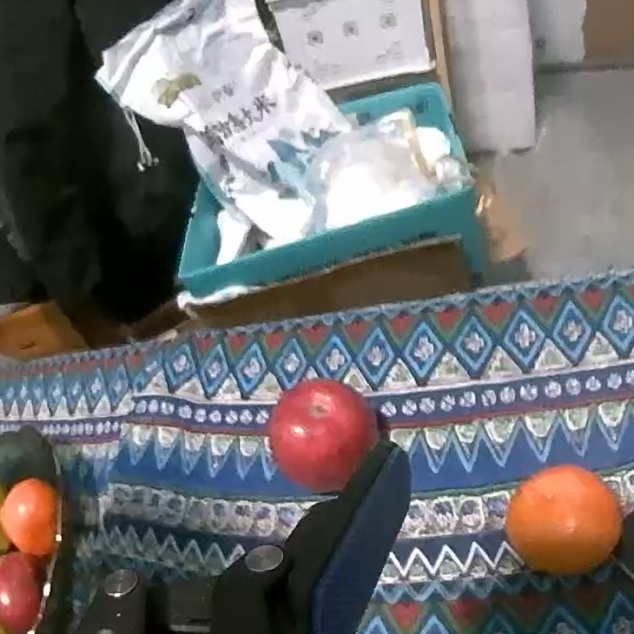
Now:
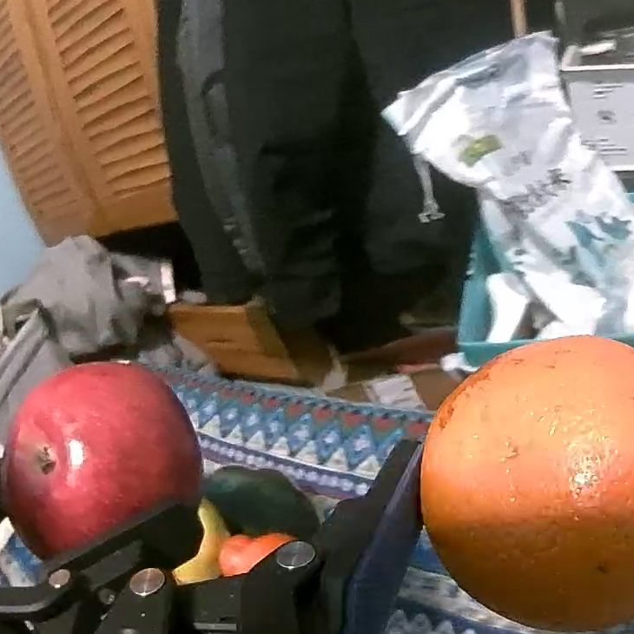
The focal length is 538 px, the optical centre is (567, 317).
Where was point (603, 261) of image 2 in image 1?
[303, 171]
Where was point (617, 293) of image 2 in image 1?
[318, 199]
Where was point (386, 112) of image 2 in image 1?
[98, 75]
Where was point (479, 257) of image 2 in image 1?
[201, 195]
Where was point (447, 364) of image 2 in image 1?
[181, 302]
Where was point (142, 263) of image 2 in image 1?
out of view
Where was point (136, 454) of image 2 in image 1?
out of view
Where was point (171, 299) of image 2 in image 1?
out of view
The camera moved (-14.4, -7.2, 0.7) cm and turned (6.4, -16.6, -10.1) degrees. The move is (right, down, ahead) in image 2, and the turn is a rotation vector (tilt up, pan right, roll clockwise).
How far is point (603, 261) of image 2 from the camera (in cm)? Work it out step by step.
Same point in image 1: (303, 171)
Lens distortion: too large to triangulate
Estimated depth ~ 62.4 cm
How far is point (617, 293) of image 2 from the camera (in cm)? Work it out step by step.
Same point in image 1: (318, 199)
Lens distortion: too large to triangulate
Estimated depth ~ 60.8 cm
